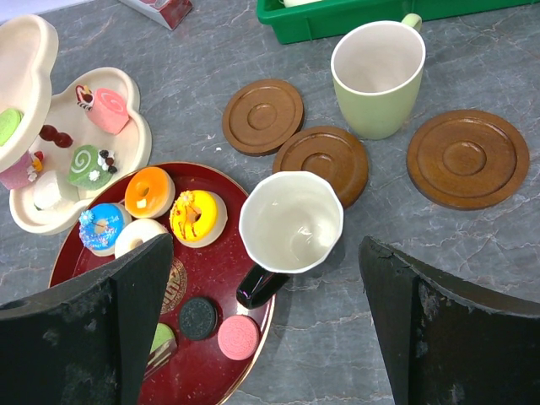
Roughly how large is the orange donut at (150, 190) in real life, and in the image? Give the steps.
Physical size ≈ 6.7 cm
Edge pixels: (150, 166), (150, 218)
Size in pixels = 218 - 166 = 52 px
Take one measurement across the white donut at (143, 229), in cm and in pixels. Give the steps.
Physical size ≈ 6.0 cm
Edge pixels: (114, 245), (157, 222)
Size in pixels = √((157 - 114)² + (245 - 222)²) = 49 px
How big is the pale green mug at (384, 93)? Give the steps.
Physical size ≈ 11.3 cm
Edge pixels: (372, 23), (391, 134)
Size in pixels = √((391 - 372)² + (134 - 23)²) = 113 px
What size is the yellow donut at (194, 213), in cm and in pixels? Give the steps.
Physical size ≈ 6.0 cm
Edge pixels: (194, 191), (194, 241)
Size in pixels = 241 - 191 = 50 px
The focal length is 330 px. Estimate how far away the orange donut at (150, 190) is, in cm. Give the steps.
Depth = focal length · physical size / size in pixels = 330 · 6.7 / 52 = 42.5 cm
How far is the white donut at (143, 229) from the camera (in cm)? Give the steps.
Depth = focal length · physical size / size in pixels = 330 · 6.0 / 49 = 40.4 cm
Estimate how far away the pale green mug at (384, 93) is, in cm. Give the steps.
Depth = focal length · physical size / size in pixels = 330 · 11.3 / 113 = 33.0 cm
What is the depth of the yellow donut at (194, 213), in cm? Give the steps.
Depth = focal length · physical size / size in pixels = 330 · 6.0 / 50 = 39.6 cm
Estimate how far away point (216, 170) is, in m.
0.40
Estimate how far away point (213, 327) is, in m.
0.35
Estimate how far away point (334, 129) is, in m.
0.38
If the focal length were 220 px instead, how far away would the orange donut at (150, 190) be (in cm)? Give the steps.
Depth = focal length · physical size / size in pixels = 220 · 6.7 / 52 = 28.3 cm
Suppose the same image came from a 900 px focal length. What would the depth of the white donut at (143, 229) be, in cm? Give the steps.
Depth = focal length · physical size / size in pixels = 900 · 6.0 / 49 = 110.2 cm
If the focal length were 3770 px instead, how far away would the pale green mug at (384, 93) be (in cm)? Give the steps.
Depth = focal length · physical size / size in pixels = 3770 · 11.3 / 113 = 377.0 cm
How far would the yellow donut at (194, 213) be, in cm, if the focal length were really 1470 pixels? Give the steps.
Depth = focal length · physical size / size in pixels = 1470 · 6.0 / 50 = 176.4 cm
